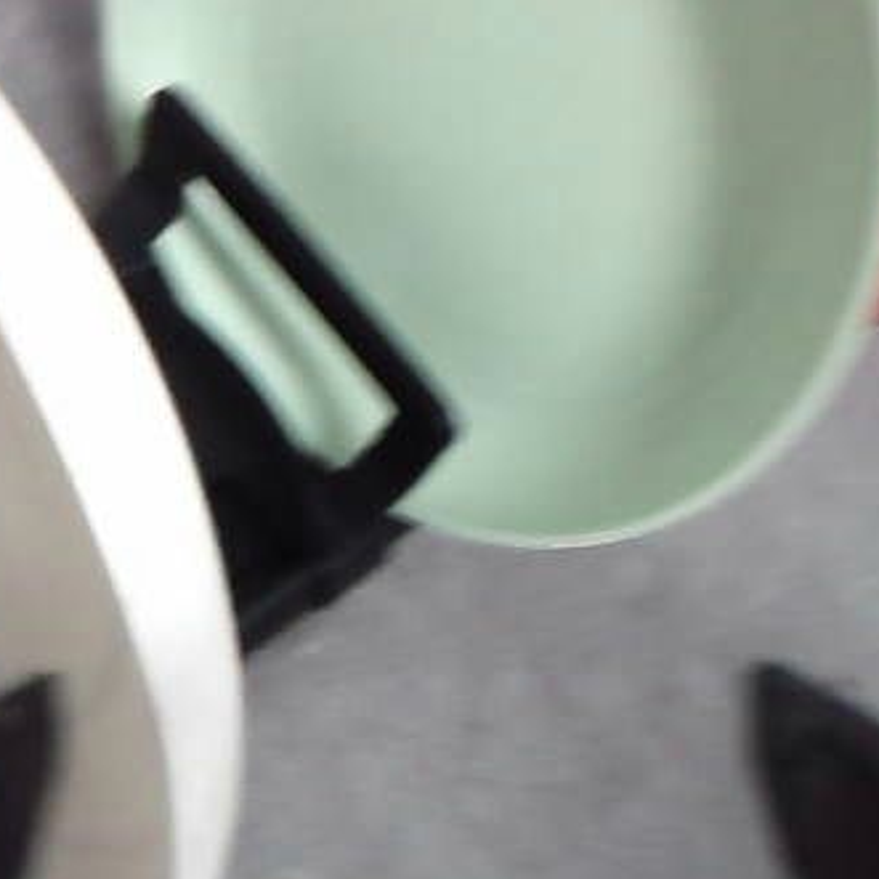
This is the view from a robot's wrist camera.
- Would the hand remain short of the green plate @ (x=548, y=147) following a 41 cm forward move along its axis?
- No.
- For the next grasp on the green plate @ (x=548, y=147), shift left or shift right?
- Right.
